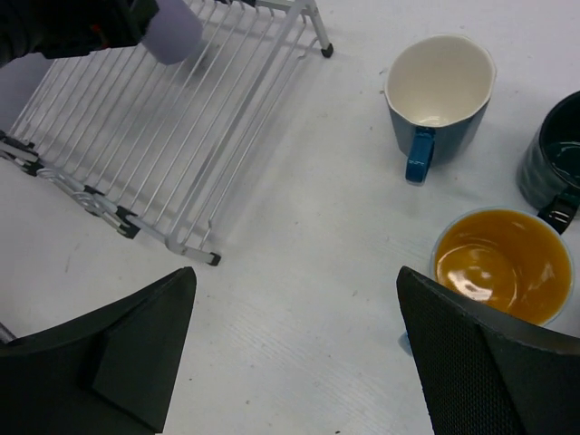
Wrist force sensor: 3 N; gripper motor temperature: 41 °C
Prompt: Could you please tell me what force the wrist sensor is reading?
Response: It reads 3 N.

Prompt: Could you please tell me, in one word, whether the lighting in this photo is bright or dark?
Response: Bright

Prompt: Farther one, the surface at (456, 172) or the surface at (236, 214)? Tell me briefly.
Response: That's the surface at (236, 214).

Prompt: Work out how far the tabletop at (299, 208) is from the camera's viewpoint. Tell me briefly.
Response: That's 407mm.

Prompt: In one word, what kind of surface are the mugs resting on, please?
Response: Table

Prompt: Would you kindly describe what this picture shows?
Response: A robot gripper's dark fingers are seen over a white table with several mugs on the right and a metal wire rack at the upper left.

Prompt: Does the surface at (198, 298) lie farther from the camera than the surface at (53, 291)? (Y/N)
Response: N

